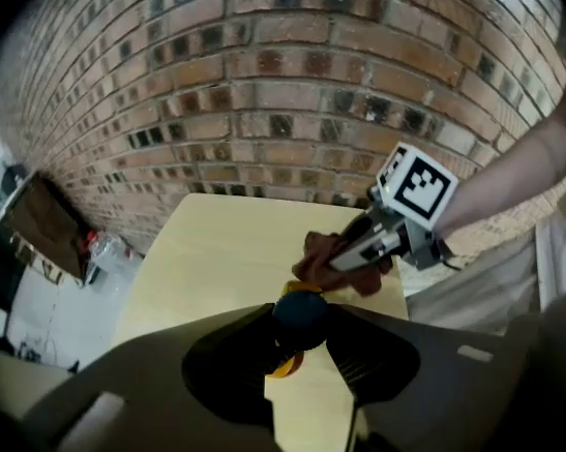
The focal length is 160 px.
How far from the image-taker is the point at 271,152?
1.122 ft

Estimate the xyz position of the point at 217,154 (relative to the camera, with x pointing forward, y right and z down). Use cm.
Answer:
(36.4, -16.6, -17.9)

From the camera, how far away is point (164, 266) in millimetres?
318

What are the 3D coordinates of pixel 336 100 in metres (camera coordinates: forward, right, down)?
(0.232, 0.093, -0.232)

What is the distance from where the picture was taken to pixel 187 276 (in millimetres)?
305

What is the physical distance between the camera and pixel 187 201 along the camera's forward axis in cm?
45.5

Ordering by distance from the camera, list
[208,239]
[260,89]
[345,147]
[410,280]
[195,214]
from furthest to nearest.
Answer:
[410,280], [195,214], [208,239], [345,147], [260,89]

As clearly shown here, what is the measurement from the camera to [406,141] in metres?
0.25

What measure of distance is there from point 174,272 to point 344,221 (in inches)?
16.89

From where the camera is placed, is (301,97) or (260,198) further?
(260,198)

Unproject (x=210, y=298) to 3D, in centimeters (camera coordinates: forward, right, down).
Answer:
(27.6, -14.4, 14.0)

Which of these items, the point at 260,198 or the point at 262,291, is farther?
the point at 260,198

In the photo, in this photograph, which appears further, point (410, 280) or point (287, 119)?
point (410, 280)

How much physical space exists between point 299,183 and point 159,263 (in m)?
0.40

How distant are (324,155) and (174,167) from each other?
16.71 inches

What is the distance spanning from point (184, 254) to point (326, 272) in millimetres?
320

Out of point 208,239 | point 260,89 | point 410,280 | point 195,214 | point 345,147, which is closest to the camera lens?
point 260,89

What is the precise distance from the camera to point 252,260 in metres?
0.33

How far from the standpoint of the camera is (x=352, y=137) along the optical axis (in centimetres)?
27.9

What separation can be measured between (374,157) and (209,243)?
429 mm

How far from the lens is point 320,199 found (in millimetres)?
425

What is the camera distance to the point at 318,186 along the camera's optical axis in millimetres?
394

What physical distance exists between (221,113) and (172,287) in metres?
0.38
